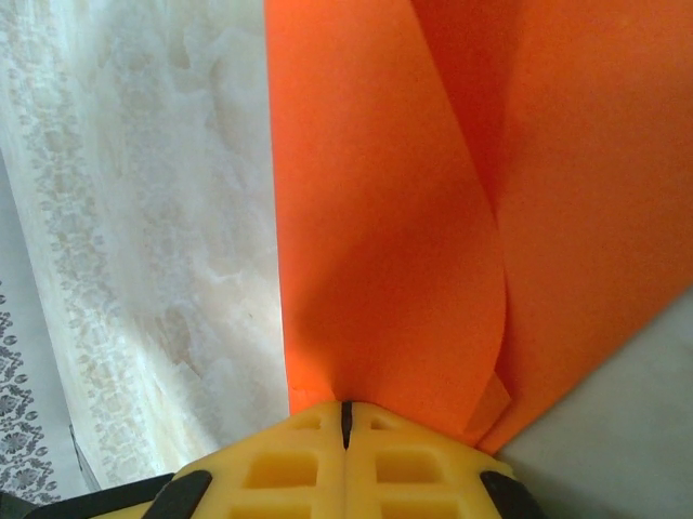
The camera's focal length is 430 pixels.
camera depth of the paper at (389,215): 7.4cm
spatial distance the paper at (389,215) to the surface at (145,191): 12.8cm
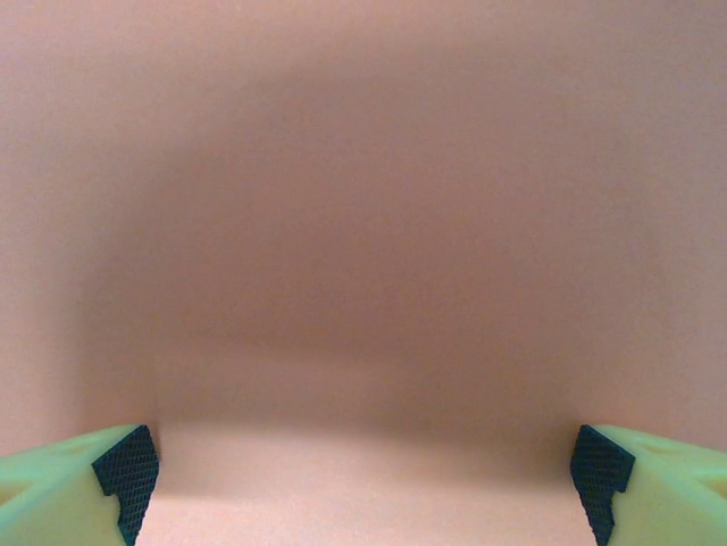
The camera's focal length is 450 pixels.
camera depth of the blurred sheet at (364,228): 8.7cm
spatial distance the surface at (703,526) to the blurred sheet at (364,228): 6.9cm
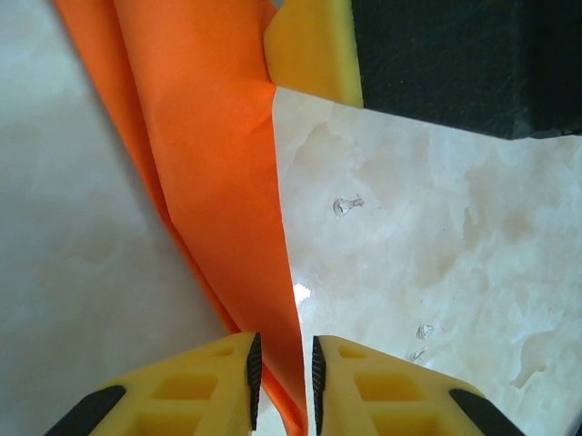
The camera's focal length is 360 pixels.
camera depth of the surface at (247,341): 8.3cm
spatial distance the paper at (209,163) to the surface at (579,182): 24.2cm
